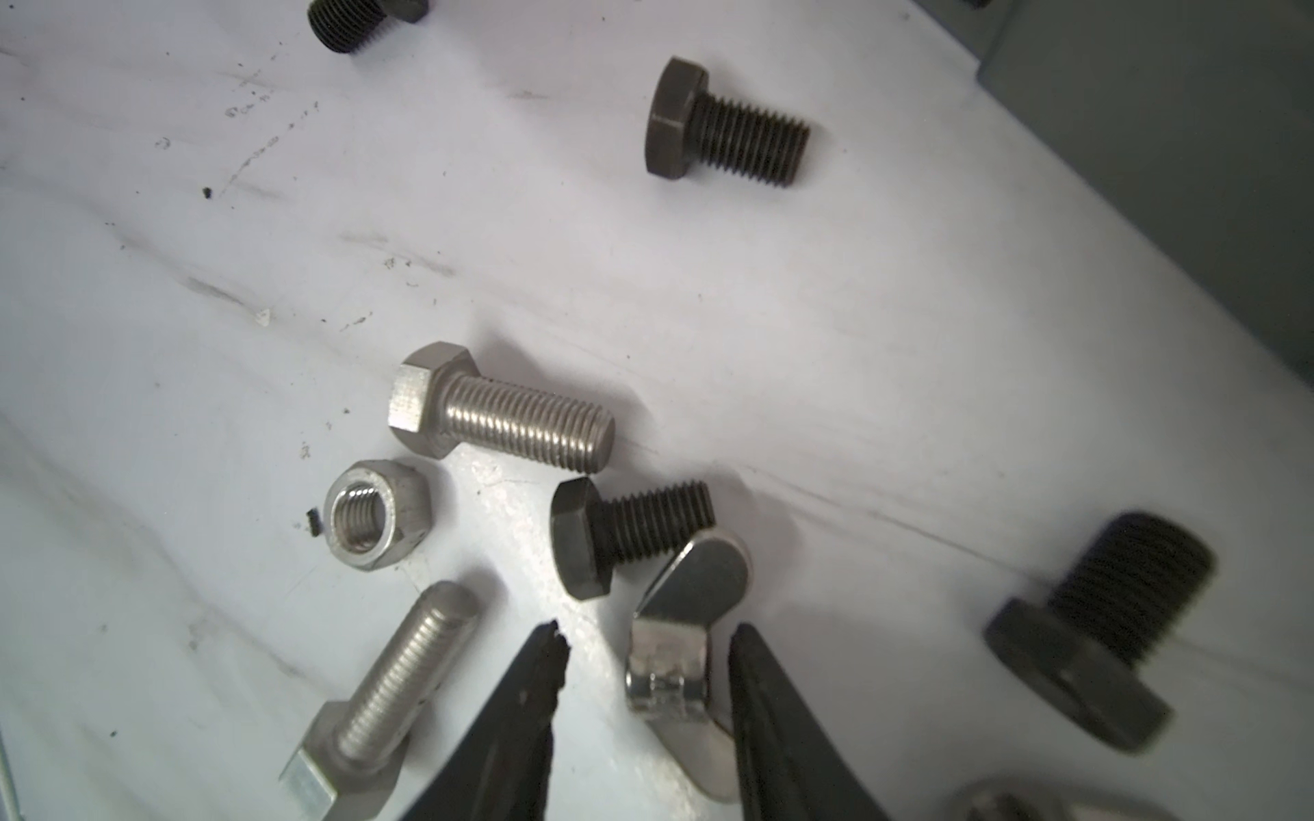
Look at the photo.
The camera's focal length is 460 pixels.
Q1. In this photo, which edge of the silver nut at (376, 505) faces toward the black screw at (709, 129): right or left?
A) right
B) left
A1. A)

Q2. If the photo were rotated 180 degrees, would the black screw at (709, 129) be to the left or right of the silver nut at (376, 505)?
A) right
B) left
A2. B)

